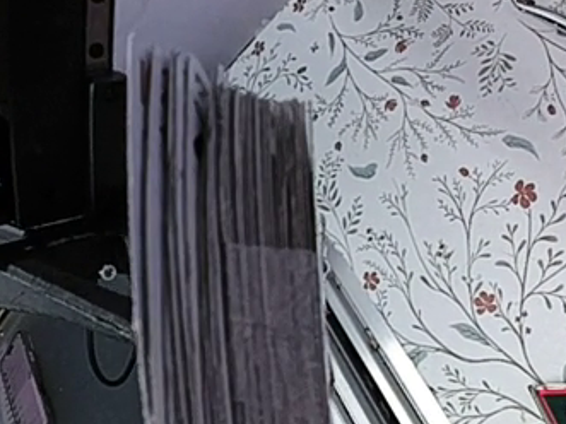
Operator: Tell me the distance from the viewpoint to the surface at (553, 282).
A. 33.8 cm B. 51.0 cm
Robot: A.
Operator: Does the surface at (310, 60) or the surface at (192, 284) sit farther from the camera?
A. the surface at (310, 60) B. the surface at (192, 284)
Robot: A.
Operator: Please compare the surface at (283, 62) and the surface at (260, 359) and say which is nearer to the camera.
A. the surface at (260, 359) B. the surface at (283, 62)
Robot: A.
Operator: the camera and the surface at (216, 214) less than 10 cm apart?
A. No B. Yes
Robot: B.
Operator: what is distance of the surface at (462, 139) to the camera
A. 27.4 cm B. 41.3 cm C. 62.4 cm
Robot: B.
